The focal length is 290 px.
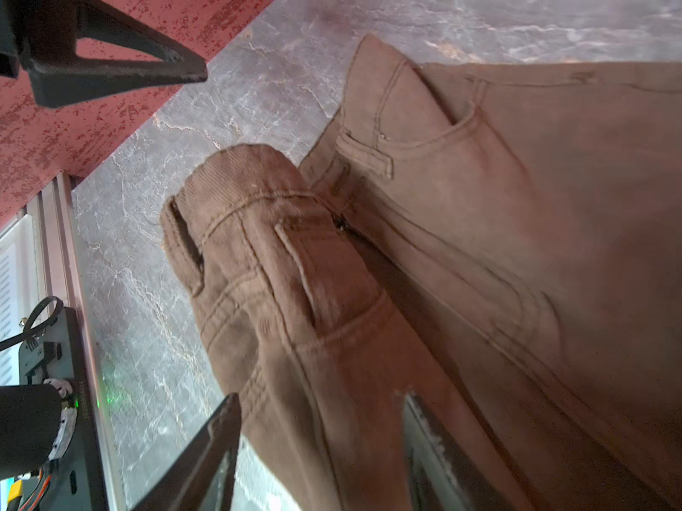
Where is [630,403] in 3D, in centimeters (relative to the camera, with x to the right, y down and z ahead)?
(12.9, 6.2, 14.3)

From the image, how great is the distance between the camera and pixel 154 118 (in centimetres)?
33.9

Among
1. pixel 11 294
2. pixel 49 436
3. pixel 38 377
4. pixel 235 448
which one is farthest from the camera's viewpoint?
pixel 11 294

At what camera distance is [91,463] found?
21.1cm

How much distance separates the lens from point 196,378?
0.217 meters

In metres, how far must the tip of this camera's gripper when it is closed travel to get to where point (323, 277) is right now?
0.049

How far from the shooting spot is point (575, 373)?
15.1 cm

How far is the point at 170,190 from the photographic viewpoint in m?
0.291

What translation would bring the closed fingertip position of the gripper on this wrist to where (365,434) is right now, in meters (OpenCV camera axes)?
(0.018, 0.015, 0.016)

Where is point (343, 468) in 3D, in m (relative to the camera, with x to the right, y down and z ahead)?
(0.000, 0.072, 0.107)

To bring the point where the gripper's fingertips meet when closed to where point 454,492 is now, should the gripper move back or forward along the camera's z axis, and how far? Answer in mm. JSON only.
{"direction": "back", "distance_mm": 32}

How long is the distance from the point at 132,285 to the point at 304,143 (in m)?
0.209

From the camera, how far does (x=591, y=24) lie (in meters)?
0.211

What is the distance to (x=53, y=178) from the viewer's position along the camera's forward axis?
365 millimetres

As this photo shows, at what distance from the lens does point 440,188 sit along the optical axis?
19.2 centimetres

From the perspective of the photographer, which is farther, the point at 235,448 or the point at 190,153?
the point at 190,153

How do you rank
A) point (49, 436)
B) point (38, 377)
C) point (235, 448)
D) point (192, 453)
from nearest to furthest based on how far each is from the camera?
point (192, 453)
point (235, 448)
point (49, 436)
point (38, 377)

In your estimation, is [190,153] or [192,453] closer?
[192,453]

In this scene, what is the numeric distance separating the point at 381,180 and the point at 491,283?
0.306 feet

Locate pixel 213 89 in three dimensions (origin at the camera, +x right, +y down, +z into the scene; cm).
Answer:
(-14.9, -18.2, 32.0)

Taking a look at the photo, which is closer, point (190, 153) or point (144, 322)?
point (144, 322)

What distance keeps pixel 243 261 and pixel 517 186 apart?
0.172 m

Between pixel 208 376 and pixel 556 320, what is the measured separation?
226 mm

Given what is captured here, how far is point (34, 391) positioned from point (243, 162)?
252 mm

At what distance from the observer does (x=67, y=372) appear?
0.782 feet

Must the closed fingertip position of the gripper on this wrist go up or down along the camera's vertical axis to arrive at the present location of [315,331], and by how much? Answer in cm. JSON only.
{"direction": "up", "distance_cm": 2.1}

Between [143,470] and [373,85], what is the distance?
31.9 cm
